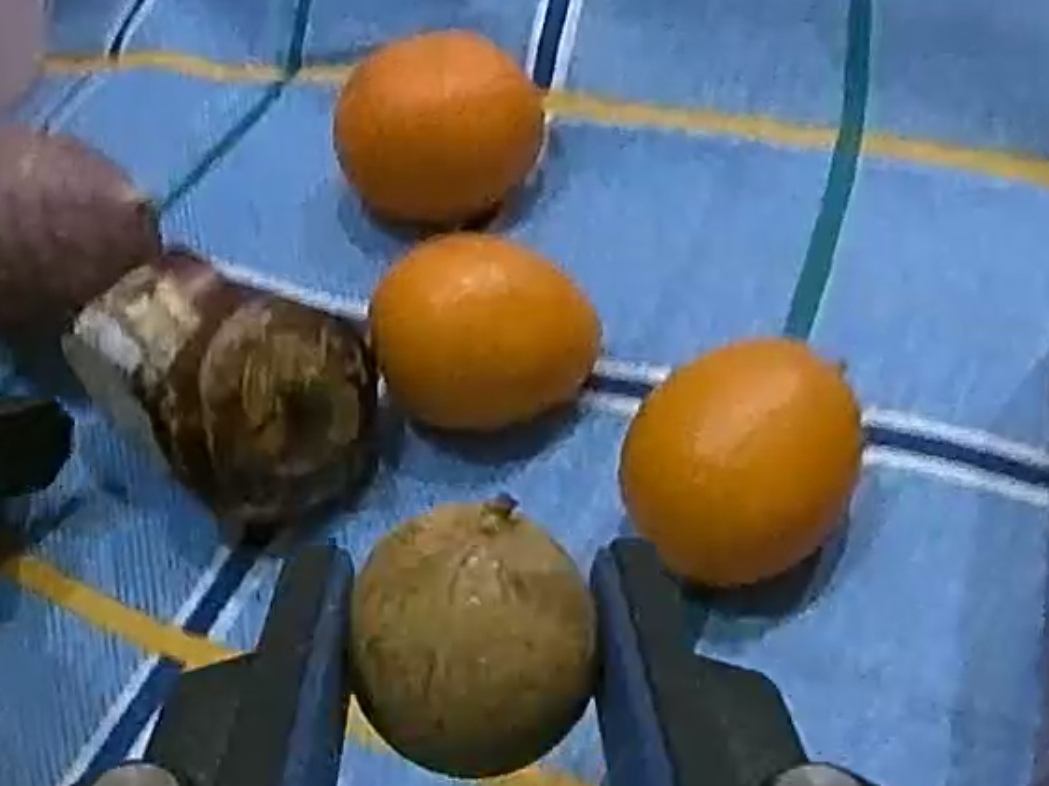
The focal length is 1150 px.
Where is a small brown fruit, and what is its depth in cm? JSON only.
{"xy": [473, 613], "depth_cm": 10.6}
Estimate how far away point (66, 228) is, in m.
0.217
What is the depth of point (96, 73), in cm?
35.1
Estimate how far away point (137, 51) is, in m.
0.351
